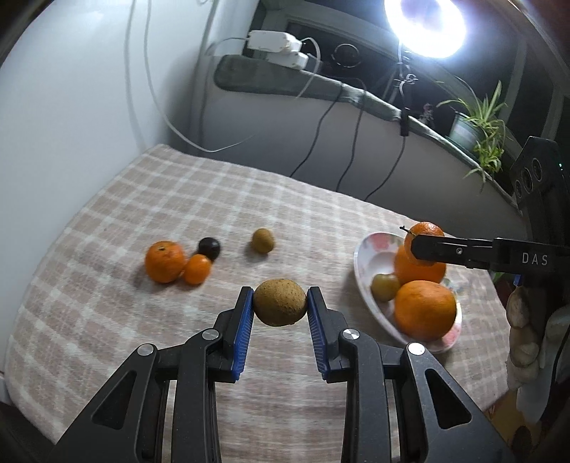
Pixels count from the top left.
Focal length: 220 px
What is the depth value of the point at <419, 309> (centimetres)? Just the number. 16.9
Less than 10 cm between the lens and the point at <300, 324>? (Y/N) N
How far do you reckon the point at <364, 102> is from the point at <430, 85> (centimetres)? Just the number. 99.4
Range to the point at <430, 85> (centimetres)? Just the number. 81.4
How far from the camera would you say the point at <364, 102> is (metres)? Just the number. 0.389
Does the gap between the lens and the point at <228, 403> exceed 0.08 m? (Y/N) Y
